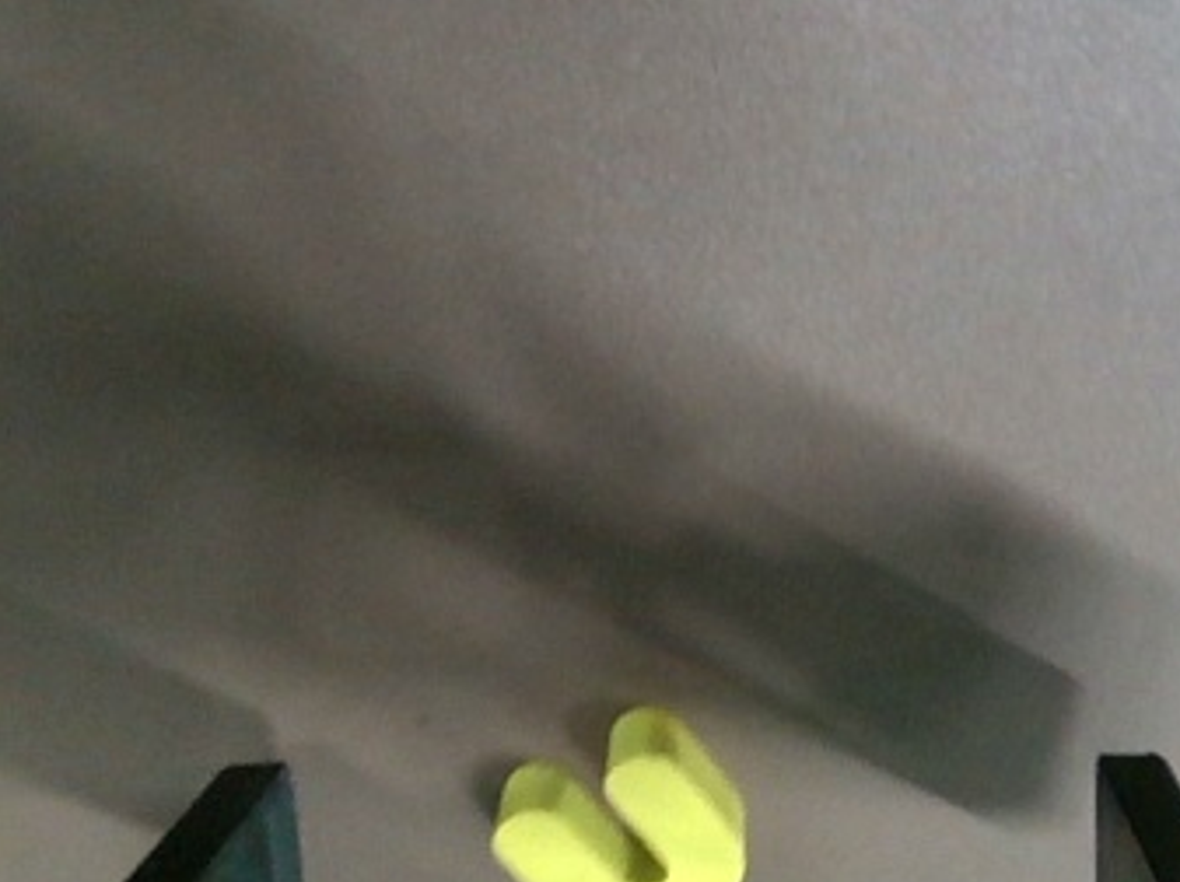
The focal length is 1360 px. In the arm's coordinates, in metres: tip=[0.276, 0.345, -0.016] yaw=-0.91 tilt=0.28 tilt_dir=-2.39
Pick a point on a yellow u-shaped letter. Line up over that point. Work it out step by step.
Yellow u-shaped letter: pixel (625, 827)
Spot straight below the gripper: (699, 775)
Offset right in the picture ≈ -0.007 m
Offset up in the picture ≈ 0.002 m
Picture right, in the arm's axes = (cos(yaw), sin(yaw)) = (cos(-0.91), sin(-0.91)) = (0.614, -0.790)
Picture up, in the arm's axes = (-sin(yaw), cos(yaw)) = (0.790, 0.614)
Move = offset right · picture right + offset up · picture up = -0.007 · (0.614, -0.790) + 0.002 · (0.790, 0.614) = (-0.003, 0.007) m
Goal = tip + move = (0.276, 0.345) + (-0.003, 0.007) = (0.273, 0.352) m
Length of the move = √((-0.003)² + 0.007²) = 0.008 m
Already lined up (within 0.02 m)? 0.008 < 0.02, so yes
